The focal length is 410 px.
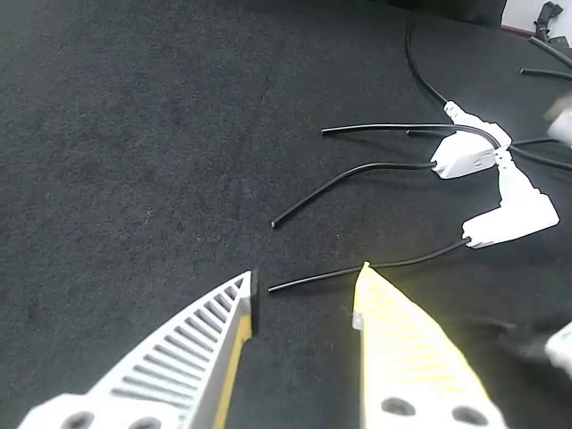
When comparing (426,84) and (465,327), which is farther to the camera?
(426,84)

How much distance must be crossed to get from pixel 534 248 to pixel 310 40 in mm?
233

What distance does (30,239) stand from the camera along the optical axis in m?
0.237

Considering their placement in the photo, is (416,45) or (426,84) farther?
(416,45)

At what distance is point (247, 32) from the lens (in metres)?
0.342

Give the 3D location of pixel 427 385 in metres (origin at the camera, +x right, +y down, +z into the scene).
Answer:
(0.031, 0.035, 0.082)

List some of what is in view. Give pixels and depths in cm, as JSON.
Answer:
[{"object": "angled white plug", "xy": [514, 219], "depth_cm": 24.9}]

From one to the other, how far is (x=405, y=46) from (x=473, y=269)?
20.7 cm

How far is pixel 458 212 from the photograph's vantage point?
0.911ft

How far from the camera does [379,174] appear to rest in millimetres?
286

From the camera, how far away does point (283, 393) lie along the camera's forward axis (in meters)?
0.211

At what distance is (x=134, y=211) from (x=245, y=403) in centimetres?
12.9

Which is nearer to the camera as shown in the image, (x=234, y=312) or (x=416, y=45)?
(x=234, y=312)

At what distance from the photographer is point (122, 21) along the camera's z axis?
0.331 metres

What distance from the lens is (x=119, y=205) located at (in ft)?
0.829

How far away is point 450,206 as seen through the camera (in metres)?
0.280

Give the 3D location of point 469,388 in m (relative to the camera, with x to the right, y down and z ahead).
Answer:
(0.038, 0.035, 0.080)

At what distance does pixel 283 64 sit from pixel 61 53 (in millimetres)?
169
